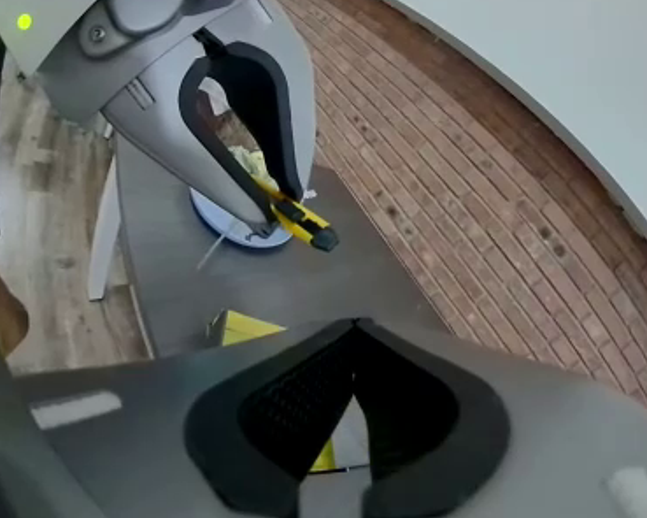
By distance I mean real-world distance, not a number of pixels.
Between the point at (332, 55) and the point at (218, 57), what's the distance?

124.5 centimetres.

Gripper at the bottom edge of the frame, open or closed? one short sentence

The gripper's fingertips are slightly apart, so it's partly open.

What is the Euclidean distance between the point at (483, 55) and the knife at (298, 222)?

86.6 centimetres.

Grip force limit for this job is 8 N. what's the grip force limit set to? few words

8 N

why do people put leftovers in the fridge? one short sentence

The cold slows bacteria growth, so the food keeps longer.

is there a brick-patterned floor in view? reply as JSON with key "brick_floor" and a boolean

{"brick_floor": true}

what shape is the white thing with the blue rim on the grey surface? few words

round, like a disc

